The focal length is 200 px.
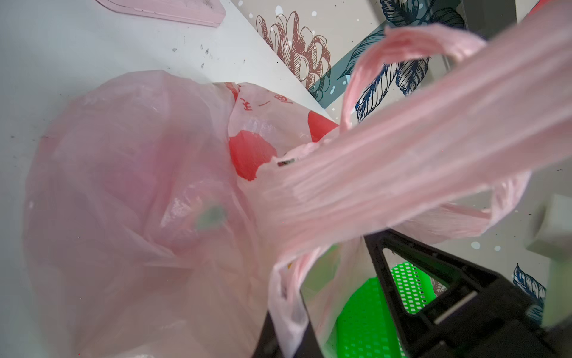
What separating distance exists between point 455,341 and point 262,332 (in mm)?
101

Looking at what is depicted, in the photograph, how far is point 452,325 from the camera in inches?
4.02

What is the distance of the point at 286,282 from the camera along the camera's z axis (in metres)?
0.086

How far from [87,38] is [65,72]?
49 millimetres

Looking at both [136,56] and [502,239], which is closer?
[136,56]

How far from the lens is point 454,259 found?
0.404 ft

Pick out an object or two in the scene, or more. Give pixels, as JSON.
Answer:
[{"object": "ribbed handle strip", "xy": [402, 139]}, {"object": "fruit", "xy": [198, 210]}]

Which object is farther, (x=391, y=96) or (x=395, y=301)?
(x=391, y=96)

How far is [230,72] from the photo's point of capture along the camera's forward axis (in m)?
0.353

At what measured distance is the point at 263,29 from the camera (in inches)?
19.98

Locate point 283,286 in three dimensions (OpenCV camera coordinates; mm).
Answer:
(-1, 44, 85)

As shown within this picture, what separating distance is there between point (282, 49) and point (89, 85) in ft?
1.511

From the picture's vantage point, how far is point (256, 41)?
1.551 ft

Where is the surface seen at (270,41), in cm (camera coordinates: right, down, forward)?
(-3.9, -32.5, 52.6)

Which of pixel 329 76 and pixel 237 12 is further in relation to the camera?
pixel 329 76

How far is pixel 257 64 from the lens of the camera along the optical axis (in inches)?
17.21

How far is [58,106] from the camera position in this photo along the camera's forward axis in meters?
0.160
